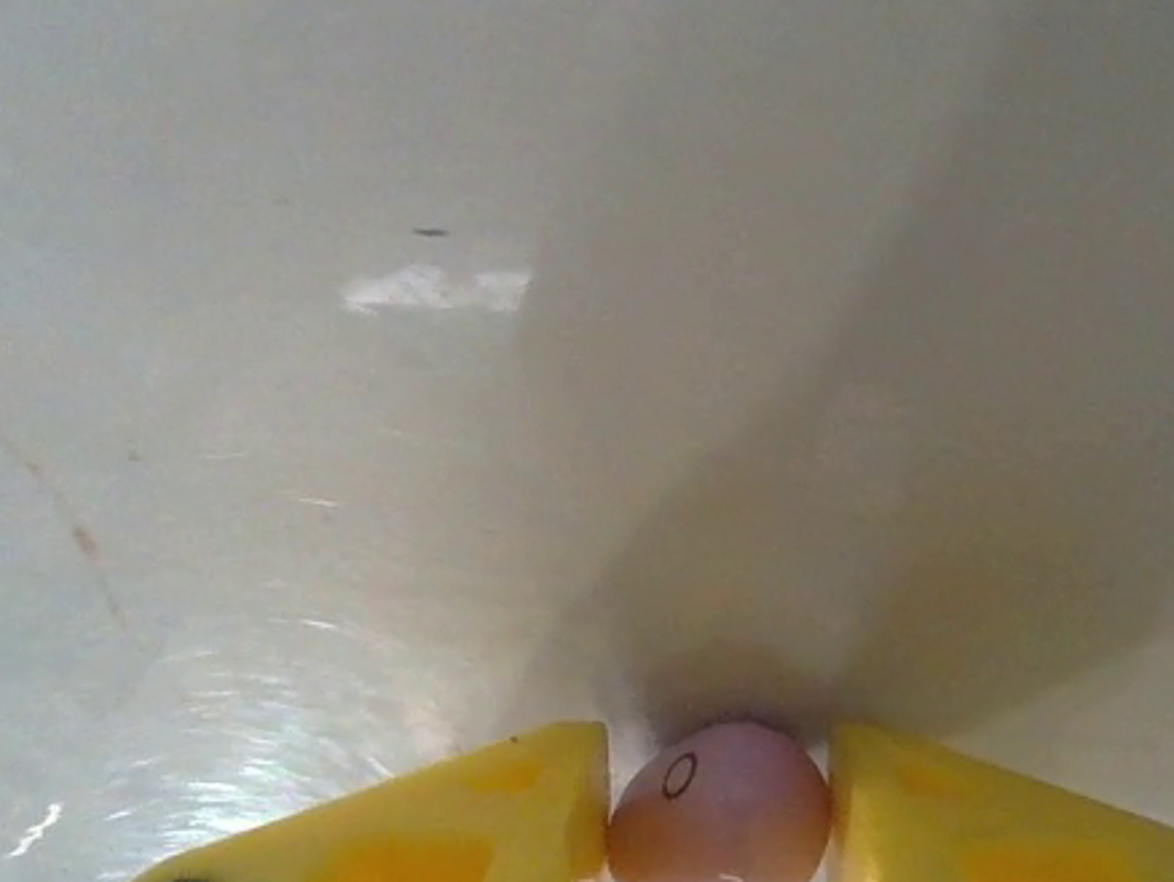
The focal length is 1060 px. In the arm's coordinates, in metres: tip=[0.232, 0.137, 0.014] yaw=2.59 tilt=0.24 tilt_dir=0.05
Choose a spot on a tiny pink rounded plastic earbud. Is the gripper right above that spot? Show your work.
Tiny pink rounded plastic earbud: at (716, 821)
Where the gripper would land: (720, 773)
Offset right in the image ≈ 0.001 m
Offset up in the image ≈ 0.004 m
Image right, in the arm's axes = (cos(yaw), sin(yaw)) = (cos(2.59), sin(2.59)) = (-0.852, 0.524)
Image up, in the arm's axes = (-sin(yaw), cos(yaw)) = (-0.524, -0.852)
Move = offset right × image right + offset up × image up = 0.001 × (-0.852, 0.524) + 0.004 × (-0.524, -0.852) = (-0.003, -0.003) m
Target = tip + move = (0.232, 0.137) + (-0.003, -0.003) = (0.229, 0.134) m
Length of the move = √((-0.003)² + (-0.003)²) = 0.004 m
Lined up (within 0.02 m)? 0.004 < 0.02, so yes
